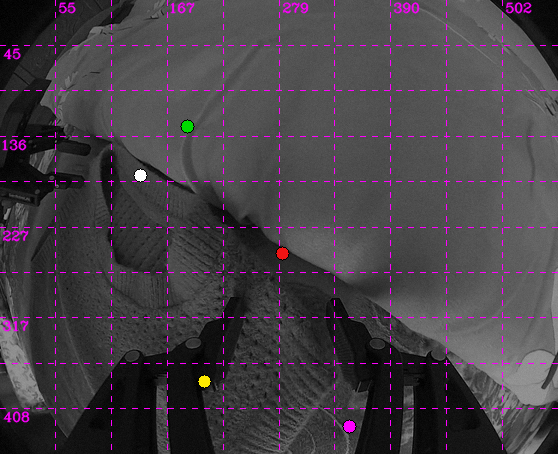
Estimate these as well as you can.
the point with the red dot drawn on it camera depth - 5.5 in
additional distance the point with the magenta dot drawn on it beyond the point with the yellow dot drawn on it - 2.1 in
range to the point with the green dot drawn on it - 4.7 in
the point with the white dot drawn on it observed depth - 5.8 in
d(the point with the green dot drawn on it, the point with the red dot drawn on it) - 4.2 in
